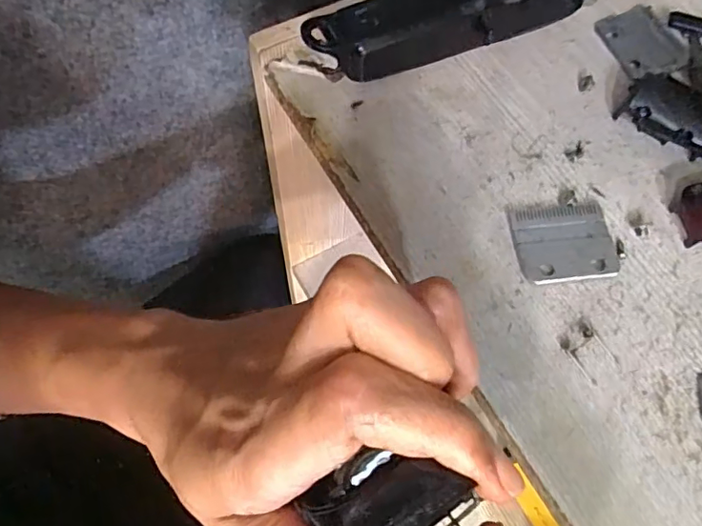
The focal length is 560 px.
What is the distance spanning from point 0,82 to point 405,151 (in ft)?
1.008

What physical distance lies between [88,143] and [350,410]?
445mm

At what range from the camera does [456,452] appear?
13.1 cm

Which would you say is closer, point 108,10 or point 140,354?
point 140,354

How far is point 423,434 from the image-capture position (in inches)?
5.13

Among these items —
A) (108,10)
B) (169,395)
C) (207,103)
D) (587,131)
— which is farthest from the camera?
(207,103)

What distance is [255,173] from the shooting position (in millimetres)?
646

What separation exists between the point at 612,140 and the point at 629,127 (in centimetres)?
1.2

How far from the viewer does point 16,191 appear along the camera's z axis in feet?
1.589

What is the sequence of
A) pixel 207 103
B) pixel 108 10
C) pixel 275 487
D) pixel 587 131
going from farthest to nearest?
1. pixel 207 103
2. pixel 108 10
3. pixel 587 131
4. pixel 275 487

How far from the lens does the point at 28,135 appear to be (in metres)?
0.445

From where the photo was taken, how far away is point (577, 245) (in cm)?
26.5

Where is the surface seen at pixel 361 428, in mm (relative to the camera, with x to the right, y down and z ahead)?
(3, 39, 130)

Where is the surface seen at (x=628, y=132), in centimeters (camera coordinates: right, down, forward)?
(14.6, -6.9, 29.4)

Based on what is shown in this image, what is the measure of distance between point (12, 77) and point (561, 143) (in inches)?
14.79

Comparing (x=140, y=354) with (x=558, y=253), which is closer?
(x=140, y=354)

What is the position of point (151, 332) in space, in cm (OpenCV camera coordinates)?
(-8.5, 3.0, 23.8)

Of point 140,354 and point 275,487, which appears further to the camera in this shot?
point 140,354

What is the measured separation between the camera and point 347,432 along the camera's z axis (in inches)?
5.18

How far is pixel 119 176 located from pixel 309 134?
0.319 meters

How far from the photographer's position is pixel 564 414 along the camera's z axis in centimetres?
23.5

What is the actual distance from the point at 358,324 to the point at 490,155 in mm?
183

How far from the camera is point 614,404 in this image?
0.780 ft
